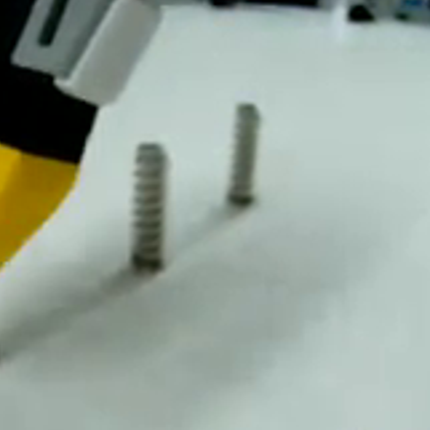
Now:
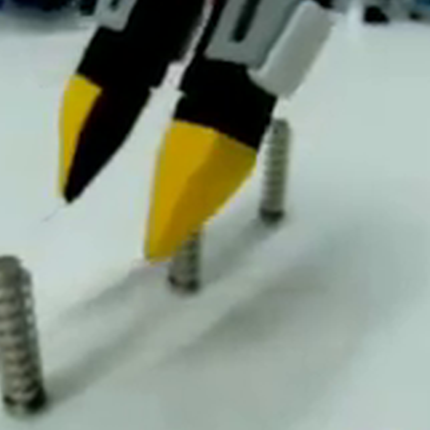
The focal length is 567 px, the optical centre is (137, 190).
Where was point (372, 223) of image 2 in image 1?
[342, 211]
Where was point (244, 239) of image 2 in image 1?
[212, 221]
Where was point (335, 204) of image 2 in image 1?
[302, 193]
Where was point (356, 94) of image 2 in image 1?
[335, 90]
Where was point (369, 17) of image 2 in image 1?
[355, 16]
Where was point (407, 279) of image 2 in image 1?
[373, 264]
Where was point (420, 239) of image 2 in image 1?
[389, 227]
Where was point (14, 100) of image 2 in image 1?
out of view
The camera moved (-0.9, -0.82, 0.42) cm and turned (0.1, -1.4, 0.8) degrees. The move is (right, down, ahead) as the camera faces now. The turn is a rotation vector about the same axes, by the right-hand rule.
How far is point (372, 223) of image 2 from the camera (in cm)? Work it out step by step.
Match in image 1: (342, 211)
Lens distortion: too large to triangulate
Estimated depth ~ 31.6 cm
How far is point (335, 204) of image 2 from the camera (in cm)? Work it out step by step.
Match in image 1: (302, 193)
Lens distortion: too large to triangulate
Estimated depth ~ 34.3 cm
